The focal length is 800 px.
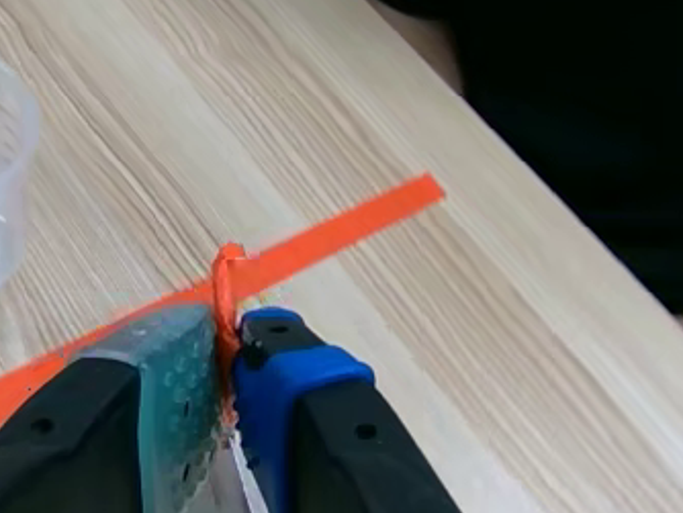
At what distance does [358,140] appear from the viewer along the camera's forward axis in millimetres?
479

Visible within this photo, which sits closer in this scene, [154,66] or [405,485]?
[405,485]

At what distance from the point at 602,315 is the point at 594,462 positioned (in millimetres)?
91

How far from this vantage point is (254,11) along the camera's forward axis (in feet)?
1.71

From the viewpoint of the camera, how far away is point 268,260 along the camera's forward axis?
415 mm

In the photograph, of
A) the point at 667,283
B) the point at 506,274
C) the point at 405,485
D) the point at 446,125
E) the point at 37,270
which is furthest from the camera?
the point at 667,283

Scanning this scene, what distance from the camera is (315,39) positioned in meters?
0.52

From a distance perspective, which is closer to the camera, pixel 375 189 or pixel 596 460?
pixel 596 460

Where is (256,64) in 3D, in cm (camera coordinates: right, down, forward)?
(-5.2, -11.6, 49.4)

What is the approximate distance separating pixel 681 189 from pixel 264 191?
0.32 m

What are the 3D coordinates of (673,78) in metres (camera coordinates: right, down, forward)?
(0.207, -0.111, 0.518)

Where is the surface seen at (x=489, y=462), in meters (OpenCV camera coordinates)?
(0.071, 0.100, 0.383)

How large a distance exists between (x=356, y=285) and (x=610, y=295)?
15.1 cm

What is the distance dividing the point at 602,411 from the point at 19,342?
291 mm

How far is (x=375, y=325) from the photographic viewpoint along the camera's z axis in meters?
0.41

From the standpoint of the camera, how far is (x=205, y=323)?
121 mm

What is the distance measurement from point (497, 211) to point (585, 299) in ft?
0.23

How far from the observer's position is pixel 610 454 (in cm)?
40.2

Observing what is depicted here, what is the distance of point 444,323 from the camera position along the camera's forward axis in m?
0.42

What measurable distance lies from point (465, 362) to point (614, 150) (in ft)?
0.78

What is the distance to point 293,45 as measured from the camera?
20.09 inches

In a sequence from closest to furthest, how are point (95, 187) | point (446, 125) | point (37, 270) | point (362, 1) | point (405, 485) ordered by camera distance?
point (405, 485), point (37, 270), point (95, 187), point (446, 125), point (362, 1)

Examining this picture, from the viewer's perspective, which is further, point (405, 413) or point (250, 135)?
point (250, 135)
